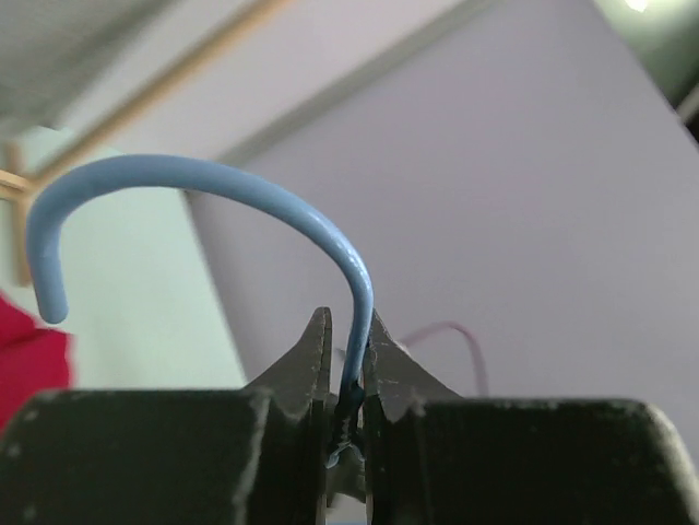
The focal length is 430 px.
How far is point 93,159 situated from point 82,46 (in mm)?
333

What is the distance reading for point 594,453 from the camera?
0.104 feet

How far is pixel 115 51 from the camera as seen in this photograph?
0.531m

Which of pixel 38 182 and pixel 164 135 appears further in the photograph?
pixel 164 135

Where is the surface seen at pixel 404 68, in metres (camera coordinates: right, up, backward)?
(0.111, 0.424, -0.913)

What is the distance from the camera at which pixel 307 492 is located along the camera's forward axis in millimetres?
64

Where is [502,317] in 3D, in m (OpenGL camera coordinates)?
(0.277, -0.096, -0.788)

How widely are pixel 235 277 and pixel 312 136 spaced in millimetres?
367

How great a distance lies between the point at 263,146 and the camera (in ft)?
3.257

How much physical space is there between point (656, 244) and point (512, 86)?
0.392 meters

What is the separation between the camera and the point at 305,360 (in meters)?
0.096

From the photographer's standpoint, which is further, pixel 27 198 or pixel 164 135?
pixel 164 135

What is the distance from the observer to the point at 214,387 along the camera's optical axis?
78.3 centimetres

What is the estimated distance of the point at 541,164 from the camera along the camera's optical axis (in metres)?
0.797

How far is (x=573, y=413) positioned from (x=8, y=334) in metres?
0.595

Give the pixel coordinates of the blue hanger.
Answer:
(218,181)

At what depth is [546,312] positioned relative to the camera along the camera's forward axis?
0.764m
